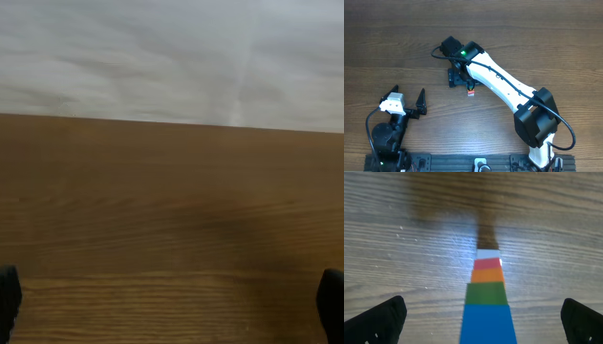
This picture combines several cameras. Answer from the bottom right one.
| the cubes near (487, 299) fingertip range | 5 mm |
